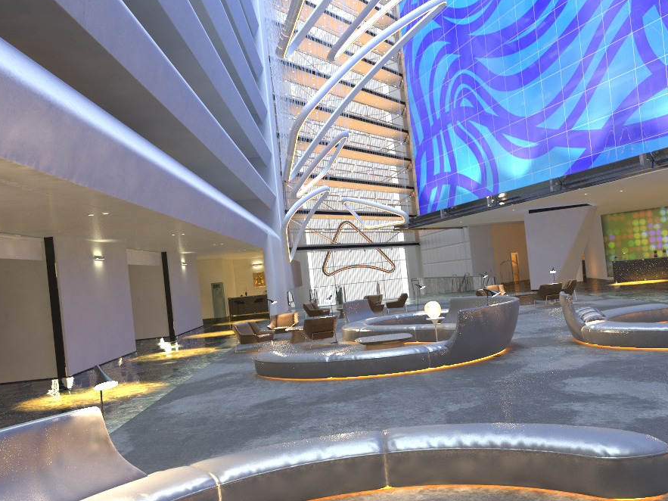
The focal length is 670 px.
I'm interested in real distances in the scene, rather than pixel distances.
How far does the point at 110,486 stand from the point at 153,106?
14.4 m

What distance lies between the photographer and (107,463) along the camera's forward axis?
512 centimetres

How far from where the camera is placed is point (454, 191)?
124 feet

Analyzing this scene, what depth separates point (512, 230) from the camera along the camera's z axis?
49.1 metres

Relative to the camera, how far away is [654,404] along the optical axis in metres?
7.42

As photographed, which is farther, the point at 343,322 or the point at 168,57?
the point at 343,322

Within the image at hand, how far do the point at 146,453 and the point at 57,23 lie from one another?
26.9 feet

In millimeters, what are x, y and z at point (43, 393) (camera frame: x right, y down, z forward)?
(-5996, 2949, 13961)

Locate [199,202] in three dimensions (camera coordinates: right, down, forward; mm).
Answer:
(-3368, -1199, 16955)

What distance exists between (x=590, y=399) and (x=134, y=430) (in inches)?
233

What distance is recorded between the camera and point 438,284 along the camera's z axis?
5581 centimetres

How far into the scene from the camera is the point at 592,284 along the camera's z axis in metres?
33.5

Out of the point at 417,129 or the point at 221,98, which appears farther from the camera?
the point at 417,129

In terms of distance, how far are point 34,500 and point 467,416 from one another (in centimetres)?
483

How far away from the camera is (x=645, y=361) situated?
10.2 meters

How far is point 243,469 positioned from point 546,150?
87.8 feet

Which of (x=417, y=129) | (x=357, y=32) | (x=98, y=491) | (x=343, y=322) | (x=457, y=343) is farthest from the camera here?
(x=417, y=129)

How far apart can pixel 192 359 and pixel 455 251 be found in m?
35.3

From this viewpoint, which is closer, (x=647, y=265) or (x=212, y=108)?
(x=212, y=108)

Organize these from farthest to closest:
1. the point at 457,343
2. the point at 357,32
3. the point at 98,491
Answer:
the point at 357,32 → the point at 457,343 → the point at 98,491

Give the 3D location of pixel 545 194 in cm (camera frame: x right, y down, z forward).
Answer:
(857, -228, 2695)

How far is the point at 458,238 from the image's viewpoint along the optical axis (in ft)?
162

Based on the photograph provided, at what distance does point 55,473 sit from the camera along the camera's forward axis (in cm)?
483
